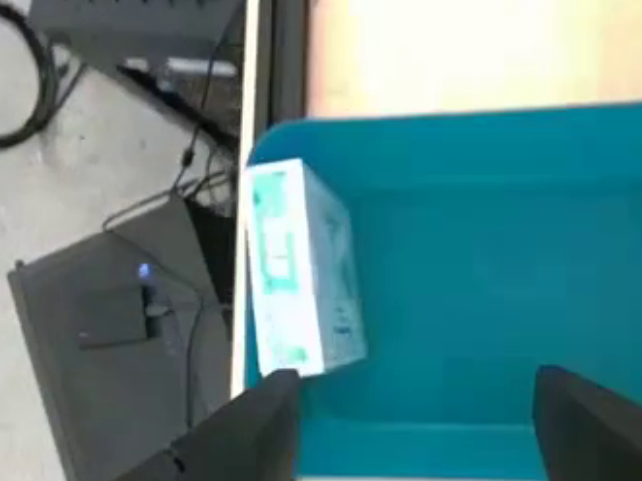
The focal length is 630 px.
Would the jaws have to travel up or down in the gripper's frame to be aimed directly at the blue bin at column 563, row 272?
Down.
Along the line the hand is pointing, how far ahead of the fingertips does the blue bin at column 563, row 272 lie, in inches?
Around 6.2 inches.
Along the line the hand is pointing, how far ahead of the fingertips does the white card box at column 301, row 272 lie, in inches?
Around 3.4 inches.
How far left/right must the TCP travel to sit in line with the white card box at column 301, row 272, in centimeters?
2.7 centimeters to the left.
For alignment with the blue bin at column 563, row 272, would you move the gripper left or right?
Right.
